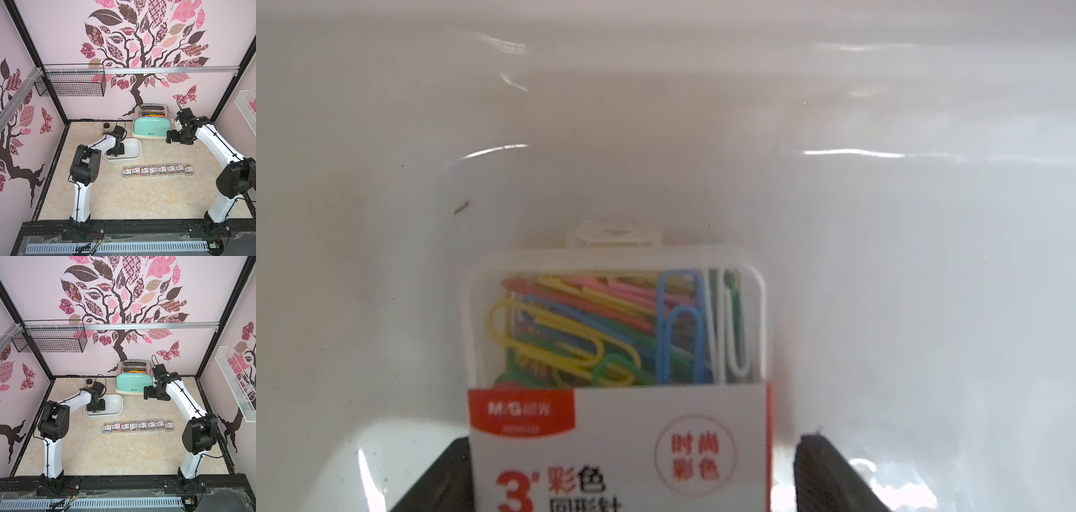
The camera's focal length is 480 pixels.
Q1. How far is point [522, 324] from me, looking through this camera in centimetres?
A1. 7.7 cm

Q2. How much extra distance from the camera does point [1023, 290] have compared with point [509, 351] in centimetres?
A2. 2.3 cm

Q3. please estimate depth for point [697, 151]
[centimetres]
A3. 9.2 cm

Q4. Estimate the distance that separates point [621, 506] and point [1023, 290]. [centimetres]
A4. 8.5 cm

